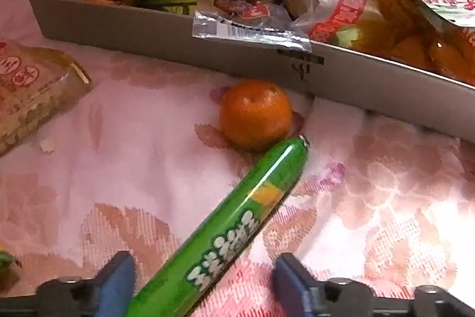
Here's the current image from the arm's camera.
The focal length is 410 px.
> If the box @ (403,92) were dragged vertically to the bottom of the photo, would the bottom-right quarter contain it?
yes
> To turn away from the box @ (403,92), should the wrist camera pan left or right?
left
